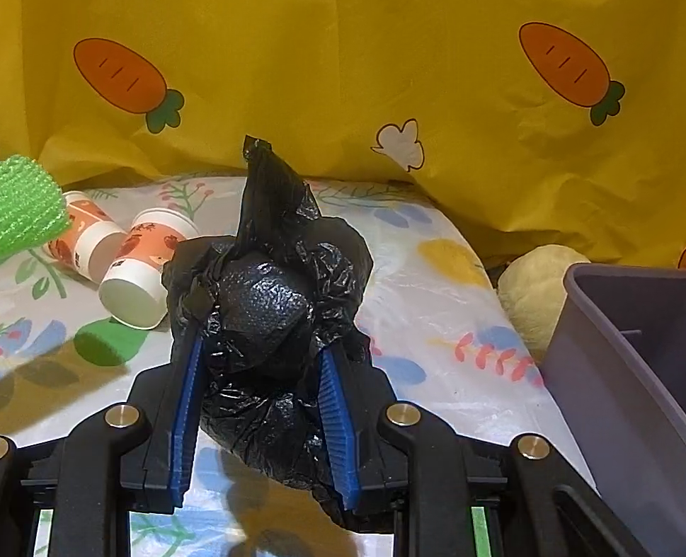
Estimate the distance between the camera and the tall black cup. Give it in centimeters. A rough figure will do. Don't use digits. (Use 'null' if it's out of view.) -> null
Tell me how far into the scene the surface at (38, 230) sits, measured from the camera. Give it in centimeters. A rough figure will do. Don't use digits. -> Eighteen centimetres.
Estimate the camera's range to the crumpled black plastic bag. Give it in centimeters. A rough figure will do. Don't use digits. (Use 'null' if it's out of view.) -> Eleven centimetres.
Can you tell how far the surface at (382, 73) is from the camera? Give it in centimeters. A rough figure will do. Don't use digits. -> Thirty-nine centimetres.
